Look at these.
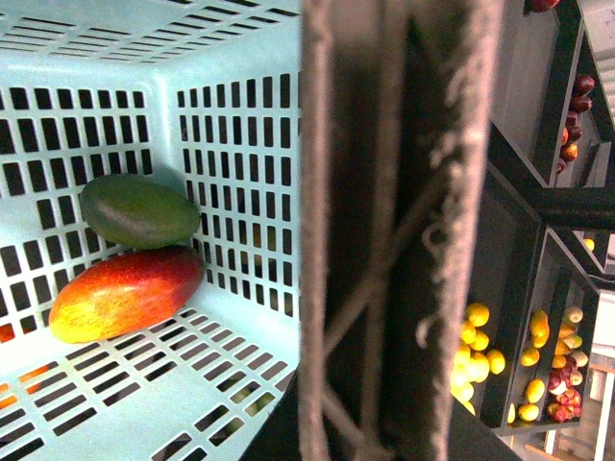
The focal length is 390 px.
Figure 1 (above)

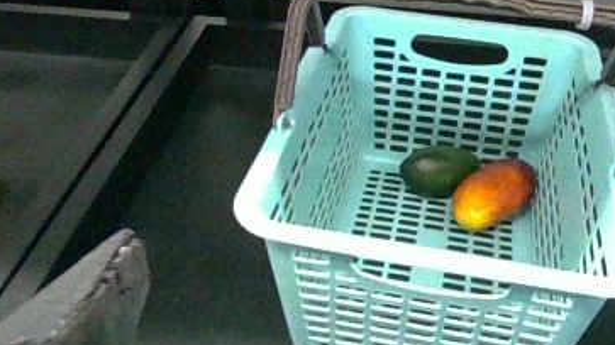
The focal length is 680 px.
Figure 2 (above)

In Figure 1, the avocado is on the left.
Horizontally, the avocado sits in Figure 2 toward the right.
